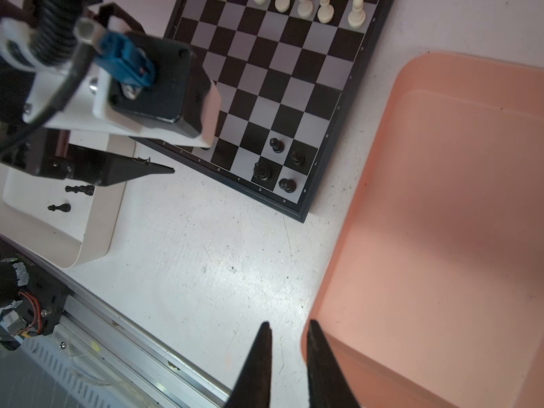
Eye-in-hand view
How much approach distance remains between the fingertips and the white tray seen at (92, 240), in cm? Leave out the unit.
18.0
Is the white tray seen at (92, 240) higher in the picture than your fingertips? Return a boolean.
True
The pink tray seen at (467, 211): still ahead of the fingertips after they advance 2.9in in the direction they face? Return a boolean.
True
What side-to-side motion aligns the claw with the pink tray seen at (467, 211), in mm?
163 to the right
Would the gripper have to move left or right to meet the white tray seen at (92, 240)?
left
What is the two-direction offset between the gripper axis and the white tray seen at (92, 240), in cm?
24.4 to the left, 8.2 down
